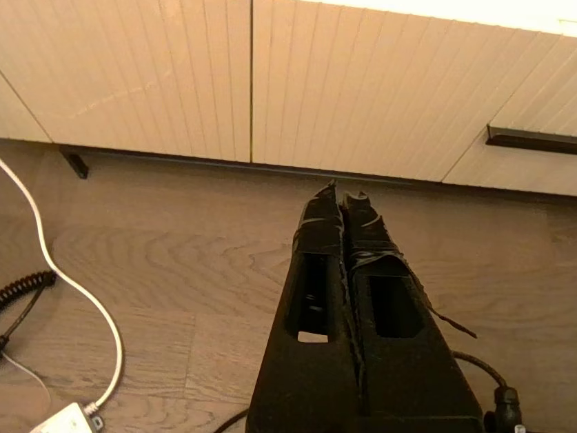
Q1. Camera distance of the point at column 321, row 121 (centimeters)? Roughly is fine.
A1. Around 60 centimeters.

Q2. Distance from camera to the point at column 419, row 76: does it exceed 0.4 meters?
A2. Yes.

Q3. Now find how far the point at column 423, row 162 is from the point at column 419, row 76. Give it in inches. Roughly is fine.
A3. Around 8 inches.

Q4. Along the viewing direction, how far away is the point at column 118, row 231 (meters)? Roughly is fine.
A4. Around 0.80 meters.

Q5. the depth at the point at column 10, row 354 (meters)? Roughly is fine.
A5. Around 0.71 meters.

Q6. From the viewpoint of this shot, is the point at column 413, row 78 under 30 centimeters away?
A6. No.

